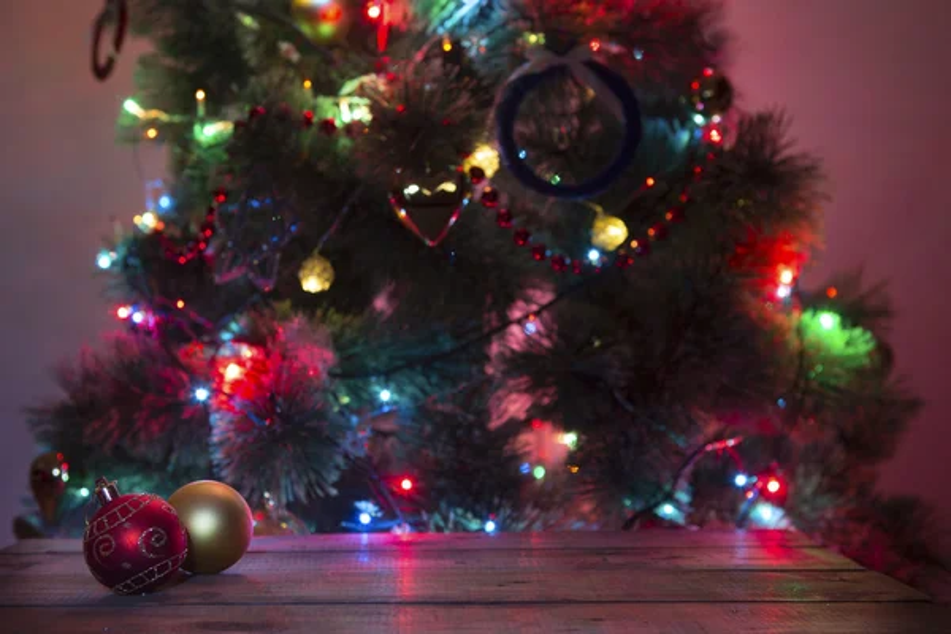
depth order the blue circular ornament near (x=519, y=156) vs the red christmas bauble near (x=133, y=541) - farther: The blue circular ornament
depth of the gold christmas bauble near (x=213, y=525): 1.045 meters
the red christmas bauble near (x=133, y=541) aperture needed: 0.064 meters
range to the heart-shaped ornament near (x=430, y=203): 1.235 meters
the blue circular ornament near (x=519, y=156) width estimate: 0.114 meters
